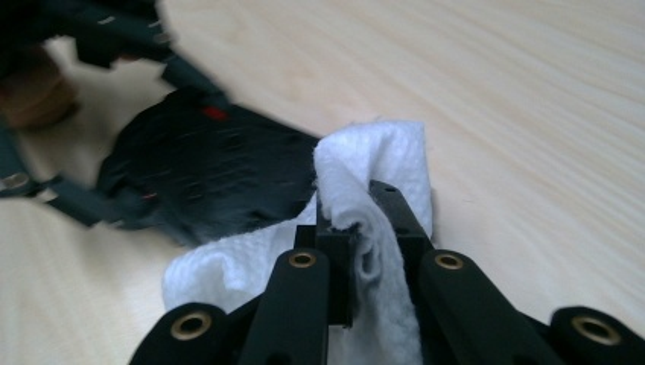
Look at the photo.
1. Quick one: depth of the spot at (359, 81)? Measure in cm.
Roughly 20.7 cm
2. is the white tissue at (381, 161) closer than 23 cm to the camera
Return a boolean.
True
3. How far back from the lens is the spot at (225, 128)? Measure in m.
Roughly 0.150 m
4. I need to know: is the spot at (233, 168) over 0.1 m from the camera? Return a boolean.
True
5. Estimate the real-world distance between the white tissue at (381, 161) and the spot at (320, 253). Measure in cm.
Roughly 3.5 cm
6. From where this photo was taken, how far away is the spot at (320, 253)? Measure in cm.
Roughly 7.2 cm
